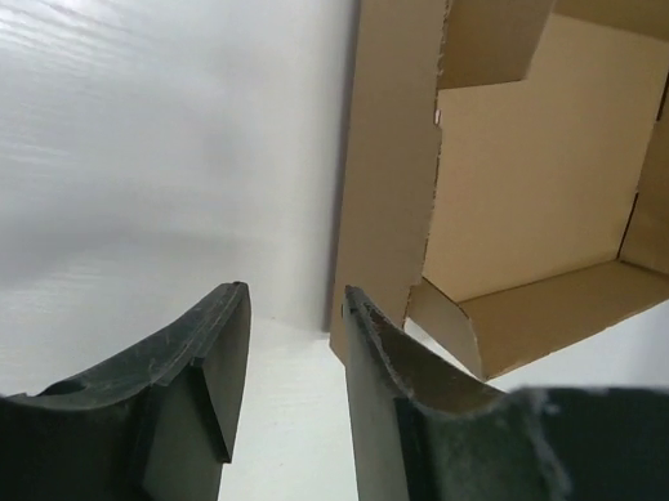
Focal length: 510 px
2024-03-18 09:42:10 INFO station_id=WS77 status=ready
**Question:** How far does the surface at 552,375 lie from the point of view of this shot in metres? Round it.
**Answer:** 0.44 meters

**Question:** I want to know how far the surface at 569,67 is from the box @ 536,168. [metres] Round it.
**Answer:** 0.06 meters

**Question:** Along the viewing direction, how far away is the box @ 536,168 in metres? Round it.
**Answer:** 0.33 meters

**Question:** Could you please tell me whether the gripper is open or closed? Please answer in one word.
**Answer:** Open

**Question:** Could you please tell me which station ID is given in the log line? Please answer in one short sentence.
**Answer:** The station ID in the log line is WS77.

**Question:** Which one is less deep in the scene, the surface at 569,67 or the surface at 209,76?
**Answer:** The surface at 209,76

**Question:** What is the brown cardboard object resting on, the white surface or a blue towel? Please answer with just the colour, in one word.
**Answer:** White

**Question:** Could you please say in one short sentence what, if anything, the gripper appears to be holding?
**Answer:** The gripper does not appear to be holding anything.

